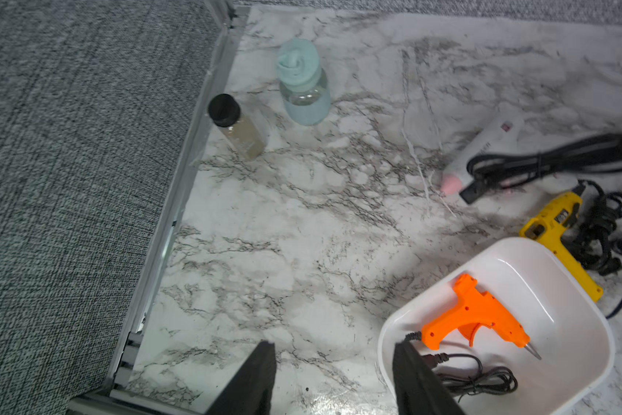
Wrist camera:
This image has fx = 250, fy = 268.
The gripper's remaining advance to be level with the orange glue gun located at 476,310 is 166mm.
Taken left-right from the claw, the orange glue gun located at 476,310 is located 189mm to the right.
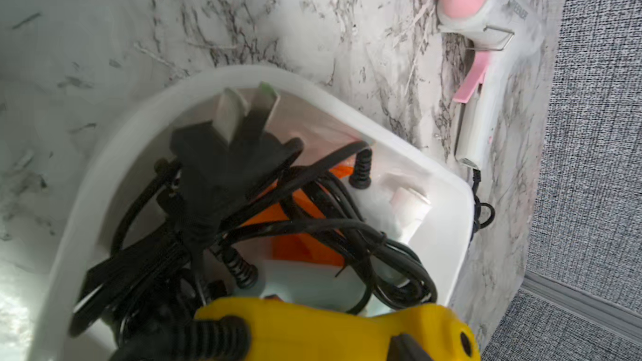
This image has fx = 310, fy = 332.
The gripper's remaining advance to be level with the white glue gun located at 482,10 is 176mm.
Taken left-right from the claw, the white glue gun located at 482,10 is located 137mm to the right.
